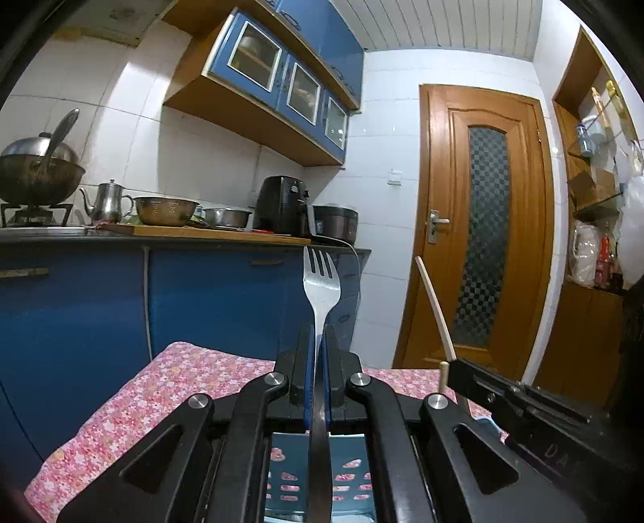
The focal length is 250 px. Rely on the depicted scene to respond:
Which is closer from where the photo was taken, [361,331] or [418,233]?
[418,233]

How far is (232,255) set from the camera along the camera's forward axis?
0.590 metres

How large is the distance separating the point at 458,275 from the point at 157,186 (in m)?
1.503

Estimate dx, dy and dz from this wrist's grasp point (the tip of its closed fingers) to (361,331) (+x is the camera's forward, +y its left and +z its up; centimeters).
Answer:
(138.3, -25.4, -36.1)

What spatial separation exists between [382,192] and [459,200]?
18.35 inches

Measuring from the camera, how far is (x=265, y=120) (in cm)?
93.4

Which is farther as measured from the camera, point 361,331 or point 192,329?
point 361,331

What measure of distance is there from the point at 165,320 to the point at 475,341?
1453 millimetres

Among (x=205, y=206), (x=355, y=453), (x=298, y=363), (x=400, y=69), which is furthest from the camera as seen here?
(x=400, y=69)

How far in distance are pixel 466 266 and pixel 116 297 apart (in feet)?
4.740

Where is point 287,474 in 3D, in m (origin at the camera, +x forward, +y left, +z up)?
(0.126, 0.023, -0.142)

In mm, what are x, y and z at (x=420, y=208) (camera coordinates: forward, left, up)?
(1293, -564, 338)

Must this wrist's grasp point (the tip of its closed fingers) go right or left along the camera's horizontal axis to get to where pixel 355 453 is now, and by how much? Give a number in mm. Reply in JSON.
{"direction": "right", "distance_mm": 22}

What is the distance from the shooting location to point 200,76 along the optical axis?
1.806ft

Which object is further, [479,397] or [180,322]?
[180,322]

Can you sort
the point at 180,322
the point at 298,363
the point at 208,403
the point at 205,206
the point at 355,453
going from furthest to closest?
the point at 205,206 > the point at 180,322 > the point at 355,453 > the point at 298,363 > the point at 208,403

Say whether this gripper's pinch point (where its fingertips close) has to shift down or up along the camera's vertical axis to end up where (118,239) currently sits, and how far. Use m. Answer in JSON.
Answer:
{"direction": "up", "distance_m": 0.084}

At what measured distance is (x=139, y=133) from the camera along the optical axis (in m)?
0.644

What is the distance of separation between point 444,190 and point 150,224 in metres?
1.362

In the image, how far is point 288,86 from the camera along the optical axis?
89.0 cm

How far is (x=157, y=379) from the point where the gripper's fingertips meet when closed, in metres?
0.299

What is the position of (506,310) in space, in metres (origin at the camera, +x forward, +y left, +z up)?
(1.084, -1.035, -0.234)

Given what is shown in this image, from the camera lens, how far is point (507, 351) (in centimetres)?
107.2

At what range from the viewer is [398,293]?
1.407 m

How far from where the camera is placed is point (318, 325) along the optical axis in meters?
0.124

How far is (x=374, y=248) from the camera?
4.806 ft

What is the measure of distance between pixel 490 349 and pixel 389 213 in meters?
1.014
